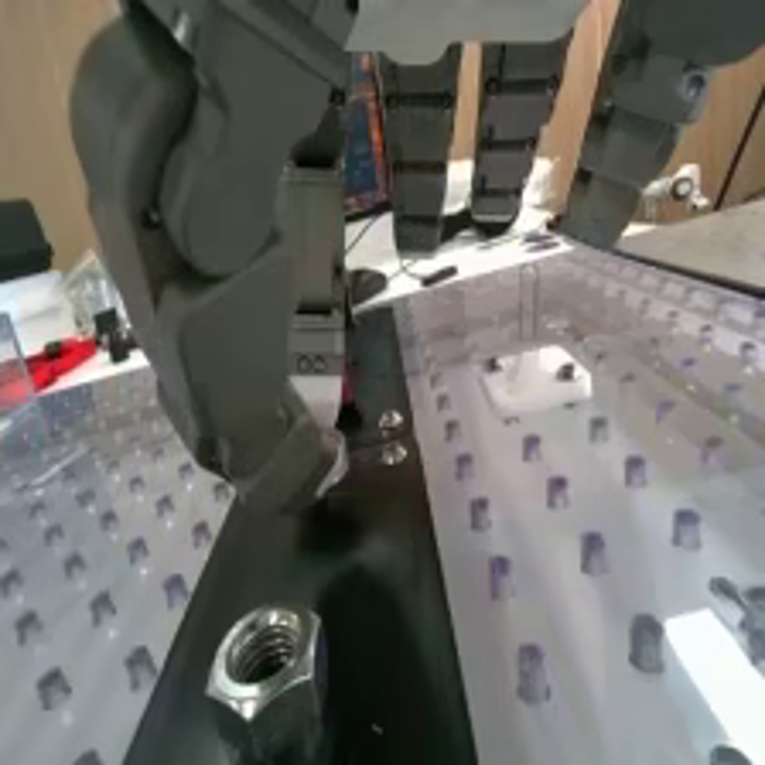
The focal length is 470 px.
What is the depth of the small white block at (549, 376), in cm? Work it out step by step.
Physical span ≈ 3.9 cm
Opposite edges: (488, 390), (584, 369)
Apparent span = sqrt((584 - 488)^2 + (390 - 369)^2) = 98 px
Depth = focal length * physical span / apparent span = 470 * 3.9 / 98 = 18.7 cm
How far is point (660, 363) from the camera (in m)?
0.20
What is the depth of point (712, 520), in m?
0.12
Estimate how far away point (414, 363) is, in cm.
26.4
